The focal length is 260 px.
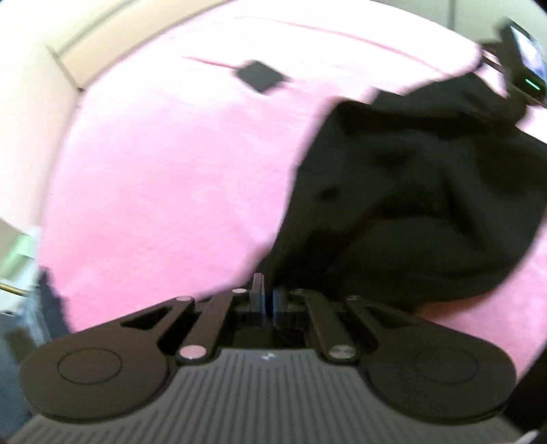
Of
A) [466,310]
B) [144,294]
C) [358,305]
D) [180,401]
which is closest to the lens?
[180,401]

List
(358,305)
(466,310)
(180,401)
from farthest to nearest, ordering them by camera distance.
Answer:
(466,310) → (358,305) → (180,401)

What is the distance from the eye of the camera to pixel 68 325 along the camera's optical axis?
334 mm

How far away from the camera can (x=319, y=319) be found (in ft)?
0.269

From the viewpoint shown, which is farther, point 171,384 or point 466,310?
point 466,310

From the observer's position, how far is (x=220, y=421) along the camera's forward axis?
4.0 centimetres

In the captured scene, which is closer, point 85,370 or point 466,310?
point 85,370

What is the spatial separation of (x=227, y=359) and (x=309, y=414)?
0.089 feet

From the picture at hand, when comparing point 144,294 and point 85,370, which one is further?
point 144,294

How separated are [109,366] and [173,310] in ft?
0.124

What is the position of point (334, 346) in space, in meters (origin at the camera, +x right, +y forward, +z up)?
(0.018, 0.064, -0.034)

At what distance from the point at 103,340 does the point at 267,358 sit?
0.049 m

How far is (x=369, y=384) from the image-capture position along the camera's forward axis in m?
0.050

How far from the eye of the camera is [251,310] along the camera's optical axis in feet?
0.336

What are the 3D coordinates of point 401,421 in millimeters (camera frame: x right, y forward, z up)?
(27, 36, -40)

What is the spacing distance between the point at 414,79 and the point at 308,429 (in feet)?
1.743

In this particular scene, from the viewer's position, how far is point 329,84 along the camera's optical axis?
419 mm

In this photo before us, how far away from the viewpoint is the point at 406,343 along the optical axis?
62 mm

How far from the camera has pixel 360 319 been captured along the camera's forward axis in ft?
0.263

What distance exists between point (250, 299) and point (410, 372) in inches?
2.95

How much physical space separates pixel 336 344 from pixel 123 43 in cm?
172.0

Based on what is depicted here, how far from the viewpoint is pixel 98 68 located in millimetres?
1071

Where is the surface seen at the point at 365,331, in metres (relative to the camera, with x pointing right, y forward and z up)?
(0.031, 0.075, -0.035)
